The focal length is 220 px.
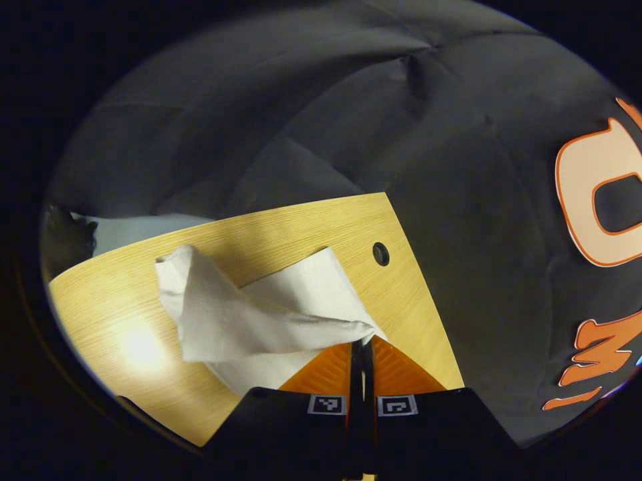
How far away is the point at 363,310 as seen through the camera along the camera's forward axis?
0.36 m

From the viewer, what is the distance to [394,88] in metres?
0.30

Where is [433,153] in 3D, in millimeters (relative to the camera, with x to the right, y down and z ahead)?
(213, -203, 351)

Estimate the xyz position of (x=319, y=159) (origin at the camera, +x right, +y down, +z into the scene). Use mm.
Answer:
(-10, -231, 504)

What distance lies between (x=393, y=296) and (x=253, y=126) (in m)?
0.54

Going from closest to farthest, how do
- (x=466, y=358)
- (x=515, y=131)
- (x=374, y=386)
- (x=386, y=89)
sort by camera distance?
(x=374, y=386) < (x=515, y=131) < (x=386, y=89) < (x=466, y=358)

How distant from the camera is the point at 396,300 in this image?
0.43 metres

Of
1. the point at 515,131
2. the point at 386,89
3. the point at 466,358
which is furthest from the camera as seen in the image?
the point at 466,358

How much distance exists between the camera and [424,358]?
410 mm

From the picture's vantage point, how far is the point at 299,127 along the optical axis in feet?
1.45

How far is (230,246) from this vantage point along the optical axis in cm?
27.3

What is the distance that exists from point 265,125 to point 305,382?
1.706 feet

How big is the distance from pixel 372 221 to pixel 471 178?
25.0 centimetres

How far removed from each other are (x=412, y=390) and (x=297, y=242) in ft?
0.97

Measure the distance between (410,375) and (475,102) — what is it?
459 millimetres

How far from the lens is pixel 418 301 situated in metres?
0.48

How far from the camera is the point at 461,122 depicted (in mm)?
276

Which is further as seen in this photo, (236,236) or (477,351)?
(477,351)

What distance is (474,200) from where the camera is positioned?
326 millimetres

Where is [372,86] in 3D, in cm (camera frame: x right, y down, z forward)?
(8.2, -35.7, 31.8)

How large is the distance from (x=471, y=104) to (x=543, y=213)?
0.879 feet

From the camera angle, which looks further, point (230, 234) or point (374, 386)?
point (230, 234)
